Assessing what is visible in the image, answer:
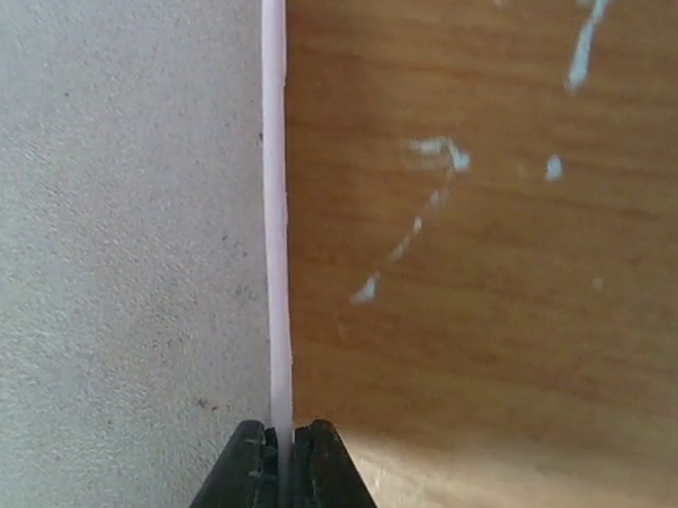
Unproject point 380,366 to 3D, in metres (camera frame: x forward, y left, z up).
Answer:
(0.123, -0.008, -0.022)

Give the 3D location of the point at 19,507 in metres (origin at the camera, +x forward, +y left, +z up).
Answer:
(0.102, 0.055, -0.043)

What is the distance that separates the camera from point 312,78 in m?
0.117

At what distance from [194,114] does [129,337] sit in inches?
1.61

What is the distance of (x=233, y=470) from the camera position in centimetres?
7.3

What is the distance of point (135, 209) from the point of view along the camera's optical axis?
0.106m

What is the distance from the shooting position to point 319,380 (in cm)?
12.5

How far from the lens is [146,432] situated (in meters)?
0.106

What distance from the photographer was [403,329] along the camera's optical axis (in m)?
0.122

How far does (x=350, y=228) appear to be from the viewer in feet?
0.395

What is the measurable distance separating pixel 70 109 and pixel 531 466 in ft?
0.354

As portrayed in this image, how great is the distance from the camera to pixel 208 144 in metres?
0.107

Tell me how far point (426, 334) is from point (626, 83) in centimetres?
5.7

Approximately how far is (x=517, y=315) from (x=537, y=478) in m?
0.032

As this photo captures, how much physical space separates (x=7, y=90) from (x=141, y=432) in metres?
0.066

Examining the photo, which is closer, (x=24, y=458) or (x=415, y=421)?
(x=24, y=458)

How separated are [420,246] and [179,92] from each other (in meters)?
0.053

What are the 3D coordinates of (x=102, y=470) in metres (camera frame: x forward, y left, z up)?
(0.105, 0.041, -0.038)

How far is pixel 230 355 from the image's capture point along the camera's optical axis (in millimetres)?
107
